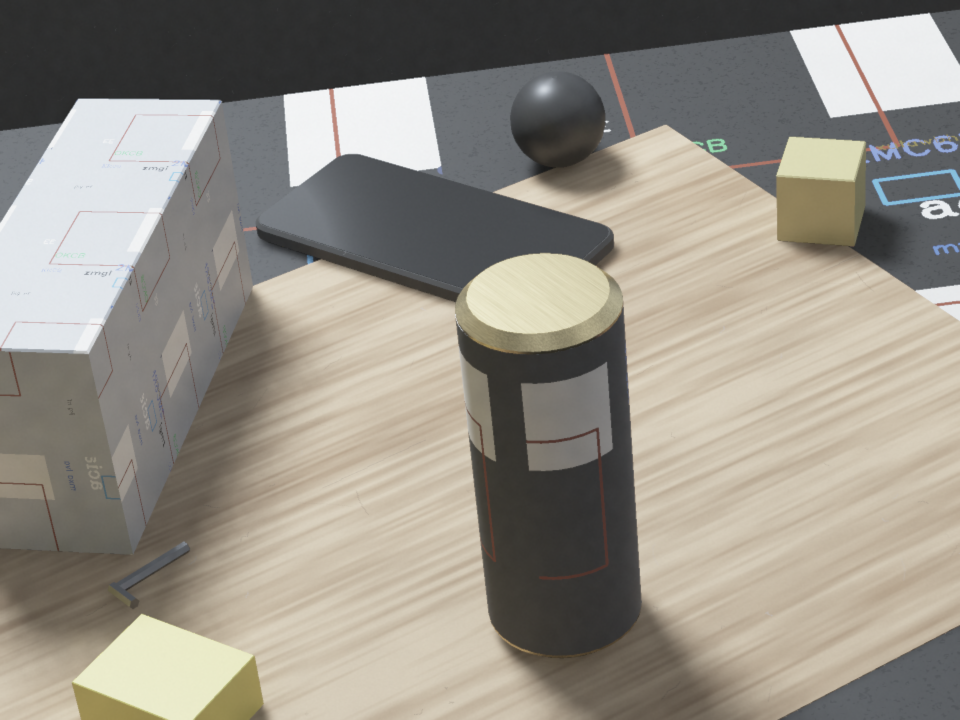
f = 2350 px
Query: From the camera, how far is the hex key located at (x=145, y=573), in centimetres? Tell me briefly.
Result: About 84.7 cm from the camera.
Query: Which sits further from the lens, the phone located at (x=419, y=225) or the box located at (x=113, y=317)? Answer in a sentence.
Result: I'd go with the phone.
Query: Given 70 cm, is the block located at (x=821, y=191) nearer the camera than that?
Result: No
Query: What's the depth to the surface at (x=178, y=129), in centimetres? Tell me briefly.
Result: Approximately 93.1 cm.
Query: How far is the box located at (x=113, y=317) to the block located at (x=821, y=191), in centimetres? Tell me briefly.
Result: ~31.2 cm
